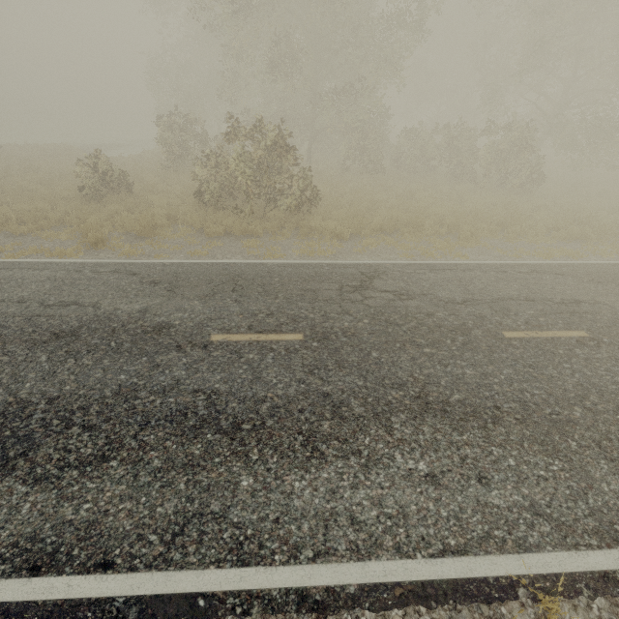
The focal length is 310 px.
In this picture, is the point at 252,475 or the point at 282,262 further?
the point at 282,262

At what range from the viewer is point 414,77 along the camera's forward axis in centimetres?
2844

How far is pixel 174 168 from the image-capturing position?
62.4 ft

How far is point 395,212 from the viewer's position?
11.9 meters

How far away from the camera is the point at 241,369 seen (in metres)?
5.30

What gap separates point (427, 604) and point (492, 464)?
1.84 meters

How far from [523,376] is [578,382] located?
0.89 metres

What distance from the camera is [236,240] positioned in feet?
35.2

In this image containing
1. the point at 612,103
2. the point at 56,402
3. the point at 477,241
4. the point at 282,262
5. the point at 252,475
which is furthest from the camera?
the point at 612,103

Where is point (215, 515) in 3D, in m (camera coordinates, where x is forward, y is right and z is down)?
(3.54, -1.08, 2.35)

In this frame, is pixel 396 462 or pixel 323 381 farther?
pixel 323 381

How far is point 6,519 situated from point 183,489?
6.17 ft

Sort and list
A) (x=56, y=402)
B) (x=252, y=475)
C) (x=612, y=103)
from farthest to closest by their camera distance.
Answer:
1. (x=612, y=103)
2. (x=56, y=402)
3. (x=252, y=475)

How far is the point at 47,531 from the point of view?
337 cm

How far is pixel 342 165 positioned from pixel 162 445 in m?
20.2

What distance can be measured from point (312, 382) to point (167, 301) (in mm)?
4013

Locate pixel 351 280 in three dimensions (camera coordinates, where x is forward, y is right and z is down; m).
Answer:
(8.08, 1.10, -0.74)

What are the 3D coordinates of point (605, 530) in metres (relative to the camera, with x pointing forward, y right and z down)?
(3.53, 3.38, 2.52)

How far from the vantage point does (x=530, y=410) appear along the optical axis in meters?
4.79

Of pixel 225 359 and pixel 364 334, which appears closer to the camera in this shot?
pixel 225 359

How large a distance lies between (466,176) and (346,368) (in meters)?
17.3

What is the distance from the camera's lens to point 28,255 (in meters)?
9.27

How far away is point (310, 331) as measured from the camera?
6.21 m
